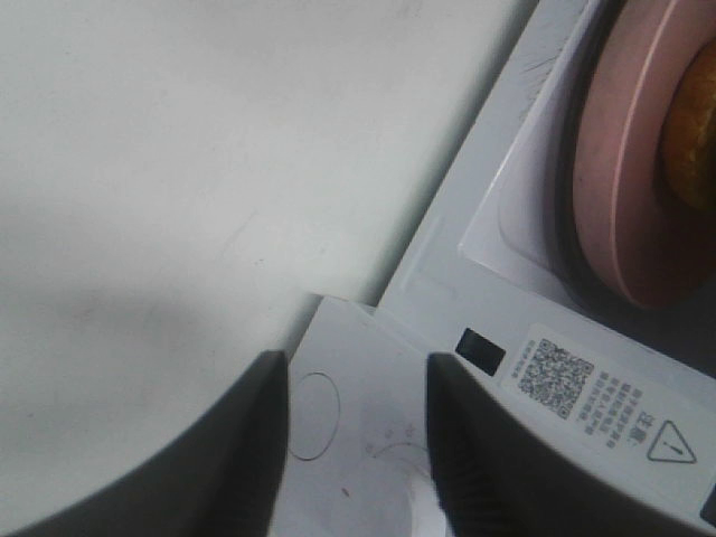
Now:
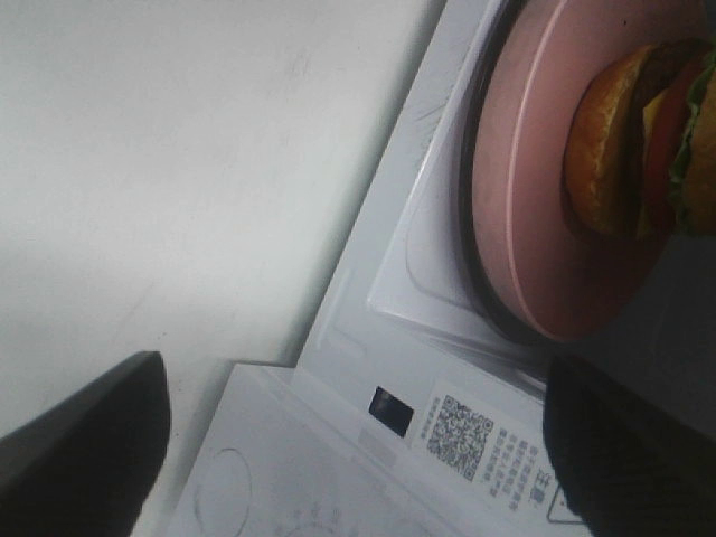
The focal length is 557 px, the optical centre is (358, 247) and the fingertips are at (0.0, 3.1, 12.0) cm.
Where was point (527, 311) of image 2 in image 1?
[618, 274]
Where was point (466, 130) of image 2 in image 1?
[576, 83]
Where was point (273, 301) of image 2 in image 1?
[361, 241]
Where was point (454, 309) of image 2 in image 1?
[536, 267]
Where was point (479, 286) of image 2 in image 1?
[564, 247]
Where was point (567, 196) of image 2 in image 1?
[661, 163]
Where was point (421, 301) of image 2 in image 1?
[507, 255]
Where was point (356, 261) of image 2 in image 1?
[447, 208]
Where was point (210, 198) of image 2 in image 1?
[315, 133]
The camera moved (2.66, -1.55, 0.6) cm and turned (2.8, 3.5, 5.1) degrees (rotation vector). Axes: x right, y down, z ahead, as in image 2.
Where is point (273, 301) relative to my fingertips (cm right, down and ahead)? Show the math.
Same point in image 1: (361, 241)
Lens distortion: small
Without the rotation = (361, 241) rotated by (-2.8, -3.5, -5.1) degrees = (328, 269)
Disparity in x = 328 - 273 = 55 px
Pixels from centre = 328 - 358 = -30 px
Depth = (focal length · move right - pixels from centre · move ahead) / disparity = (557 · 2.66 - (-30) · 0.6) / 55 = (1481.62 - (-18)) / 55 = 1499.62 / 55 = 27.3 cm
Right of the camera = (x - centre x) · depth / focal length = (273 - 358) · 27.3 / 557 = -4.2 cm
Down from the camera = (y - centre y) · depth / focal length = (301 - 247) · 27.3 / 557 = 2.6 cm
From the fingertips = (right, down, depth) - fingertips = (-4.2, 2.6, 27.3) - (0.0, 3.1, 12.0) = (-4.2, -0.5, 15.3) cm
If I closed now, would that point be between the fingertips? no
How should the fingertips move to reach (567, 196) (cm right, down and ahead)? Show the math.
Same point in image 1: (661, 163)
Lens distortion: small
Without the rotation = (661, 163) rotated by (-2.8, -3.5, -5.1) degrees = (609, 169)
Disparity in x = 609 - 567 = 42 px
Pixels from centre = 609 - 358 = 251 px
Depth = (focal length · move right - pixels from centre · move ahead) / disparity = (557 · 2.66 - 251 · 0.6) / 42 = (1481.62 - 150.6) / 42 = 1331.02 / 42 = 31.7 cm
Right of the camera = (x - centre x) · depth / focal length = (567 - 358) · 31.7 / 557 = 11.9 cm
Down from the camera = (y - centre y) · depth / focal length = (196 - 247) · 31.7 / 557 = -2.9 cm
From the fingertips = (right, down, depth) - fingertips = (11.9, -2.9, 31.7) - (0.0, 3.1, 12.0) = (11.9, -6.0, 19.7) cm
If I closed now, would that point be between the fingertips? no
